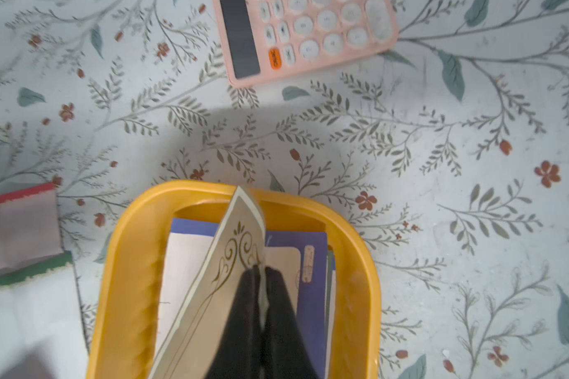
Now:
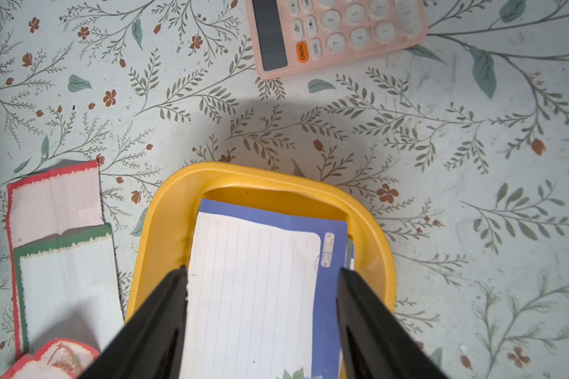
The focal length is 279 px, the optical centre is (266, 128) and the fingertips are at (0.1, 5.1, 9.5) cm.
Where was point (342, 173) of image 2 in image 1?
[320, 183]
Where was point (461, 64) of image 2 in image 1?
[431, 68]
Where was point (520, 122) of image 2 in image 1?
[488, 124]
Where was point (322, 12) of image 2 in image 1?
[294, 17]
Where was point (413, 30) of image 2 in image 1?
[385, 35]
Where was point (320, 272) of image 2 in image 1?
[301, 288]
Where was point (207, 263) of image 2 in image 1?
[180, 289]
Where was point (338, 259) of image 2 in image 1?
[320, 272]
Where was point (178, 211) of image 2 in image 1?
[148, 233]
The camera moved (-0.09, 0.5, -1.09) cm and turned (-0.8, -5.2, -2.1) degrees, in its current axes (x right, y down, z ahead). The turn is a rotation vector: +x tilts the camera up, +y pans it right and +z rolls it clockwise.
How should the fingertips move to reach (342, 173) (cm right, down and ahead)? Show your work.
Match in image 1: (320, 183)
Lens distortion: small, but non-square pixels can throw off triangulation
Estimated depth ≈ 23.4 cm
Right of the camera ≈ 6.4 cm
Down from the camera ≈ 3.6 cm
Offset = (right, down, depth) - fingertips = (6.4, 3.6, 23.4) - (0.1, 5.1, 9.5) = (6.3, -1.5, 13.9) cm
Between the fingers? no
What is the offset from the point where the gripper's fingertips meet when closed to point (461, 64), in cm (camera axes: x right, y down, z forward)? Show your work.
Match in image 1: (431, 68)
Lens distortion: small
With the camera's turn undone = (431, 68) rotated by (0.8, 5.2, 2.1) degrees = (470, 67)
Disparity in x = 470 - 461 = 9 px, too small to triangulate
Estimated depth ≈ 22.2 cm
Right of the camera ≈ 15.6 cm
Down from the camera ≈ -4.7 cm
Offset = (right, down, depth) - fingertips = (15.6, -4.7, 22.2) - (0.1, 5.1, 9.5) = (15.5, -9.8, 12.7) cm
Between the fingers? no
